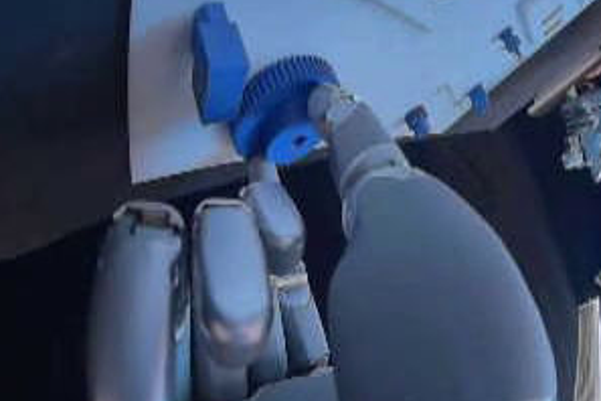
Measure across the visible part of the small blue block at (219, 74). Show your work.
Real size ~ 3.1 cm
Edge pixels: (216, 2), (222, 121)
Apparent size = sqrt((222 - 216)**2 + (121 - 2)**2) = 119 px
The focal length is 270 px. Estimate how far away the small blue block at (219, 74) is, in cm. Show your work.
Distance = focal length * real size / apparent size = 270 * 3.1 / 119 = 7.0 cm
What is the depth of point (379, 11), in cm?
10.9
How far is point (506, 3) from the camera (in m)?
0.145
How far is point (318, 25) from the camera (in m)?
0.101
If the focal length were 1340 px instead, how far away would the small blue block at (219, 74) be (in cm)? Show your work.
Distance = focal length * real size / apparent size = 1340 * 3.1 / 119 = 34.9 cm
